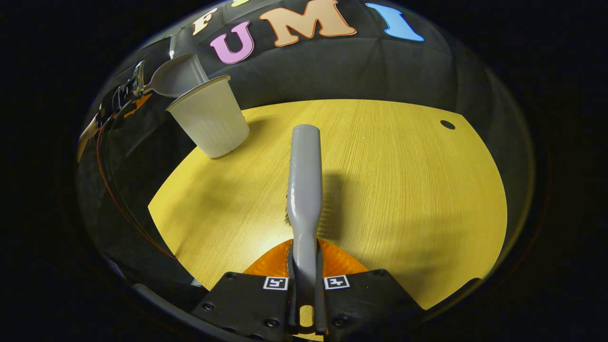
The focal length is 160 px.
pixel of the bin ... [209, 120]
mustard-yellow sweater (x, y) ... not in this picture
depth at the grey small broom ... 13.5 cm
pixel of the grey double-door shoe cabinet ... not in view
